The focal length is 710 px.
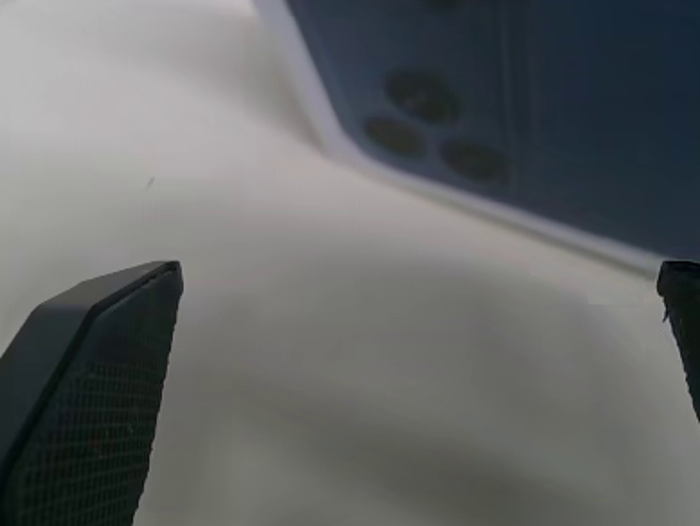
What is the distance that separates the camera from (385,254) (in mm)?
151

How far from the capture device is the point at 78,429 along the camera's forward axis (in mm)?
69

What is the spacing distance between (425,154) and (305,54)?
31 millimetres

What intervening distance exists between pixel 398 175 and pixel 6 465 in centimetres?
11.2

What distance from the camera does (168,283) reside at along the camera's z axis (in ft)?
0.318

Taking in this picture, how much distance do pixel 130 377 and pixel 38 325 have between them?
13 mm

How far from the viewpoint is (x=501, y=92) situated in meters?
0.111

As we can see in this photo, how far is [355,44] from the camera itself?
0.397 ft

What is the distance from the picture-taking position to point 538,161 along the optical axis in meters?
0.123

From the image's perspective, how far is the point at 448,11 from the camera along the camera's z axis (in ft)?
0.329

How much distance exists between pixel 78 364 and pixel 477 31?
0.229ft

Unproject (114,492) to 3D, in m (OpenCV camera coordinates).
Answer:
(-0.025, 0.024, 0.077)

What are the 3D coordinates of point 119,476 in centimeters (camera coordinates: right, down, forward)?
(-2.5, 2.3, 7.9)

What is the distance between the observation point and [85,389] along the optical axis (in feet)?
0.230

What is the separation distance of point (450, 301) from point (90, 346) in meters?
0.085

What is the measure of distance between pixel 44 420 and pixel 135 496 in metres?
0.026

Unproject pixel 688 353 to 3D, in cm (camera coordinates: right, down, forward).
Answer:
(4.5, 1.2, 9.4)

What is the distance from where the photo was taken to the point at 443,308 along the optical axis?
14.2 cm
